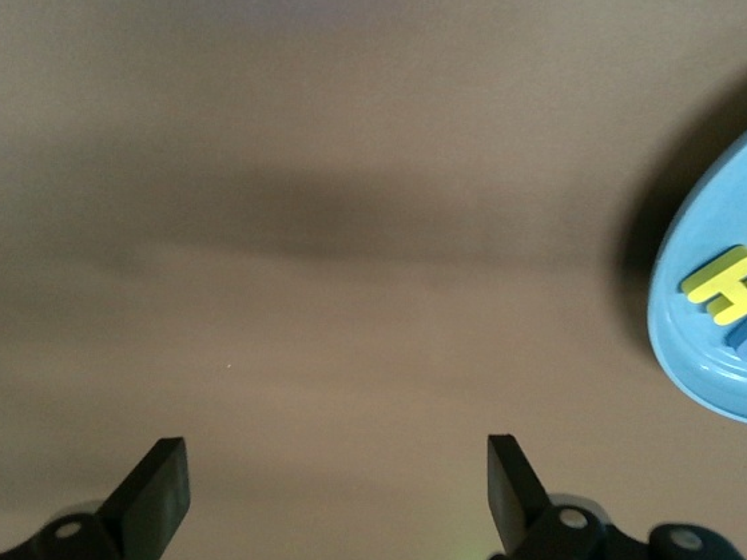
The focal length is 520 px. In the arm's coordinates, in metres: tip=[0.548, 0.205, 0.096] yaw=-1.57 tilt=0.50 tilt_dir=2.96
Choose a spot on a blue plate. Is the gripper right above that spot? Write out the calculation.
Blue plate: at (736, 366)
Going straight down, the gripper lands at: (367, 265)
Offset right in the picture ≈ 0.183 m
Offset up in the picture ≈ -0.048 m
Picture right, in the arm's axes = (cos(yaw), sin(yaw)) = (cos(-1.57), sin(-1.57)) = (0.001, -1.000)
Picture up, in the arm's axes = (-sin(yaw), cos(yaw)) = (1.000, 0.001)
Move = offset right · picture right + offset up · picture up = 0.183 · (0.001, -1.000) + (-0.048) · (1.000, 0.001) = (-0.048, -0.183) m
Target = tip + move = (0.548, 0.205) + (-0.048, -0.183) = (0.500, 0.022) m
Length of the move = √((-0.048)² + (-0.183)²) = 0.189 m
Lined up (within 0.02 m)? 0.189 ≥ 0.02, so no
